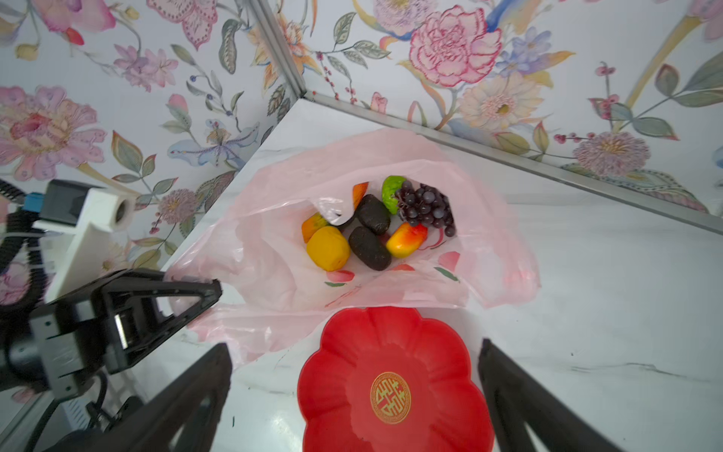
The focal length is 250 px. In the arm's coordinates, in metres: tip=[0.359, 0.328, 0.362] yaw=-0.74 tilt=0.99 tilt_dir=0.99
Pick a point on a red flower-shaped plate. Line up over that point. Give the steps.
Red flower-shaped plate: at (388, 393)
Going straight down, the gripper lands at: (406, 367)
Error right in the picture ≈ -0.030 m
Error up in the picture ≈ -0.030 m
Picture right, in the arm's axes = (cos(yaw), sin(yaw)) = (cos(-0.74), sin(-0.74)) = (0.738, -0.674)
Picture up, in the arm's axes = (-sin(yaw), cos(yaw)) = (0.674, 0.738)
Move = error right × picture right + error up × picture up = -0.030 × (0.738, -0.674) + (-0.030) × (0.674, 0.738) = (-0.042, -0.002) m
Target = tip + move = (0.359, 0.328) + (-0.042, -0.002) = (0.317, 0.326) m
Distance to move = √((-0.042)² + (-0.002)²) = 0.042 m
Lined up already (within 0.02 m)? 0.042 ≥ 0.02, so no
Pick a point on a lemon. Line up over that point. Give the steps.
Lemon: at (327, 247)
Going straight down, the gripper lands at: (406, 367)
Error right in the picture ≈ -0.114 m
Error up in the picture ≈ 0.169 m
Picture right, in the arm's axes = (cos(yaw), sin(yaw)) = (cos(-0.74), sin(-0.74)) = (0.738, -0.674)
Picture up, in the arm's axes = (-sin(yaw), cos(yaw)) = (0.674, 0.738)
Move = error right × picture right + error up × picture up = -0.114 × (0.738, -0.674) + 0.169 × (0.674, 0.738) = (0.030, 0.202) m
Target = tip + move = (0.359, 0.328) + (0.030, 0.202) = (0.389, 0.530) m
Distance to move = √(0.030² + 0.202²) = 0.204 m
Lined up already (within 0.02 m)? 0.204 ≥ 0.02, so no
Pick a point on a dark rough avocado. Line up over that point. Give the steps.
Dark rough avocado: at (372, 214)
Going straight down, the gripper lands at: (406, 367)
Error right in the picture ≈ -0.036 m
Error up in the picture ≈ 0.227 m
Picture right, in the arm's axes = (cos(yaw), sin(yaw)) = (cos(-0.74), sin(-0.74)) = (0.738, -0.674)
Picture up, in the arm's axes = (-sin(yaw), cos(yaw)) = (0.674, 0.738)
Move = error right × picture right + error up × picture up = -0.036 × (0.738, -0.674) + 0.227 × (0.674, 0.738) = (0.126, 0.192) m
Target = tip + move = (0.359, 0.328) + (0.126, 0.192) = (0.485, 0.520) m
Distance to move = √(0.126² + 0.192²) = 0.230 m
Lined up already (within 0.02 m)? 0.230 ≥ 0.02, so no
